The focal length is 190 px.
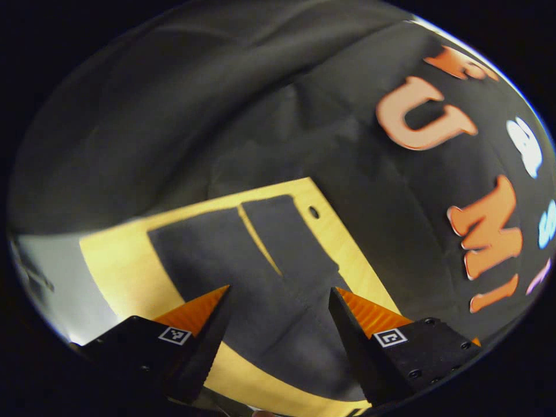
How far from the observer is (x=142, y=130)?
46.9 cm

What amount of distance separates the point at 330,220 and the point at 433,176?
1.561 feet

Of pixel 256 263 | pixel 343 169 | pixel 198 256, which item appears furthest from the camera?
pixel 343 169

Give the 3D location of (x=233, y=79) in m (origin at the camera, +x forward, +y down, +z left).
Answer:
(0.469, -0.494, 0.154)

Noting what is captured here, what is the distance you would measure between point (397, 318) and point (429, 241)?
731mm

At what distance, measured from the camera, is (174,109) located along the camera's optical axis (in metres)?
0.48

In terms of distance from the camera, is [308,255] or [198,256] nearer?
[198,256]

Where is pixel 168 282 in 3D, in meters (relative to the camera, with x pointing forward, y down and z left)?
(0.243, 0.137, 0.181)

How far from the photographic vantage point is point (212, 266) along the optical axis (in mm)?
310

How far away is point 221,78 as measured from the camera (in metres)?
0.44

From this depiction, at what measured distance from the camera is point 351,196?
75.9 centimetres

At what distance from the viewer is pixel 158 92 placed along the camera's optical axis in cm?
36.6

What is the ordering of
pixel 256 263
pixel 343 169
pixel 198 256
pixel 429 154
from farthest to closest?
1. pixel 343 169
2. pixel 429 154
3. pixel 256 263
4. pixel 198 256

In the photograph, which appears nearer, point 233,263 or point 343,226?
point 233,263

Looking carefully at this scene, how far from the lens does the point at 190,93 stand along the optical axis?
447 millimetres

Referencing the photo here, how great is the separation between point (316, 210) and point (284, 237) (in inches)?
11.45

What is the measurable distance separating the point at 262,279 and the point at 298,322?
0.462ft

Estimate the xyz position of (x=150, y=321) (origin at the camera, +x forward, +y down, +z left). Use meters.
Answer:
(0.063, 0.067, 0.069)

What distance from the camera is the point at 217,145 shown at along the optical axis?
0.82 m

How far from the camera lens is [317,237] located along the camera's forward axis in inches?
24.17

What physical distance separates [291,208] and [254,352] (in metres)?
0.47

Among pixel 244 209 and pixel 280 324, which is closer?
pixel 280 324

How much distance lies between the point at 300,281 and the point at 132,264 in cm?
36.7
